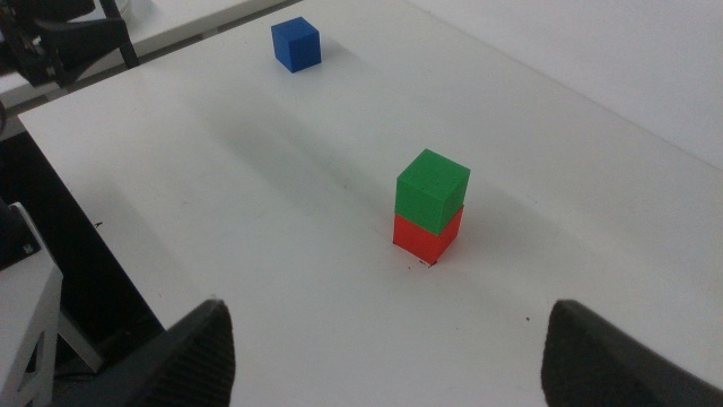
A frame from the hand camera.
Q: Figure out the three-component gripper-frame offset to the dark stand at pixel column 68, row 41.
A: 0.234 meters to the left, then 0.055 meters up, then 0.313 meters forward
